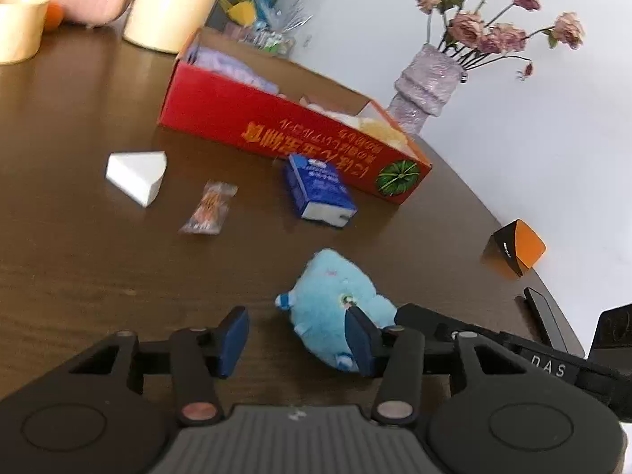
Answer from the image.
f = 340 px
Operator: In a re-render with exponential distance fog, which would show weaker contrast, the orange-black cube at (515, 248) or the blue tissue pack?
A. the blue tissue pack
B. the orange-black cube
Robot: B.
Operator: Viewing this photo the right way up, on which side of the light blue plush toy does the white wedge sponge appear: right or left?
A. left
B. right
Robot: A.
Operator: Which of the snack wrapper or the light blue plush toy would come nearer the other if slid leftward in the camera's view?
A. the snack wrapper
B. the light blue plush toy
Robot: B.
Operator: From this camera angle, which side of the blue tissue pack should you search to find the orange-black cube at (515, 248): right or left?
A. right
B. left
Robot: A.
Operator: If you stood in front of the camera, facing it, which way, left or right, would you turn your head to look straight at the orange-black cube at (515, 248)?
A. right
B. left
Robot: B.
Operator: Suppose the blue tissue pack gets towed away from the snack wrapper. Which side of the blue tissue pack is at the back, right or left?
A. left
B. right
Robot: A.
